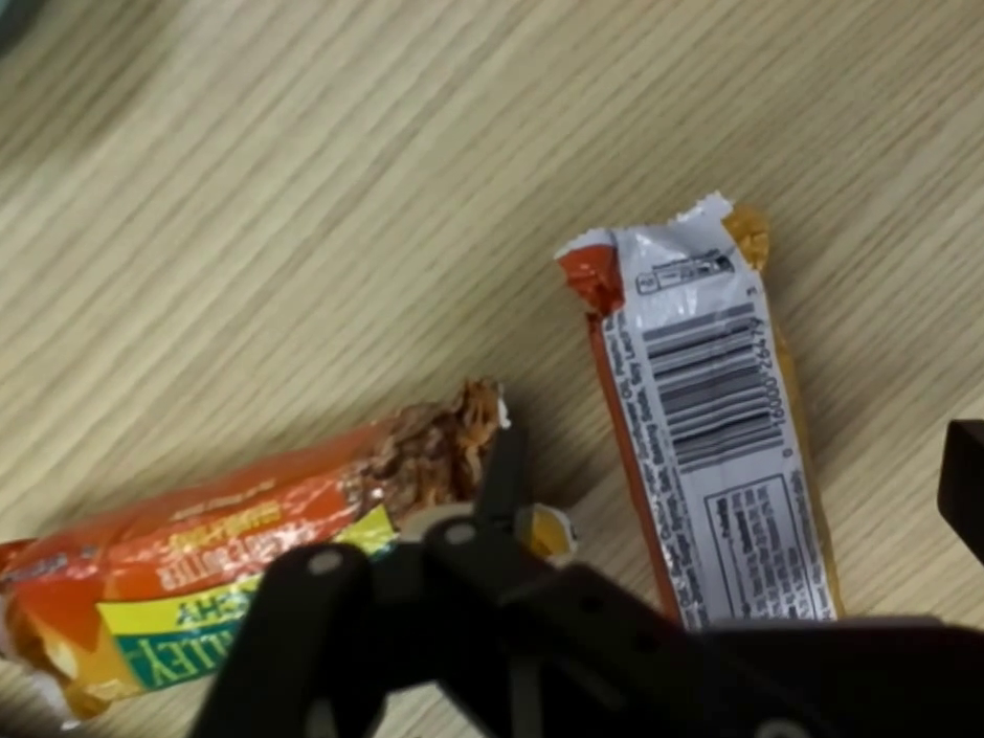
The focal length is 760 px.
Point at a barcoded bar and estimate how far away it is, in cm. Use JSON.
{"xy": [714, 419], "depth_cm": 16.1}
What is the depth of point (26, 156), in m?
0.173
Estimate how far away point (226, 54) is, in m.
0.170
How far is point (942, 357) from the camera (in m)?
0.186
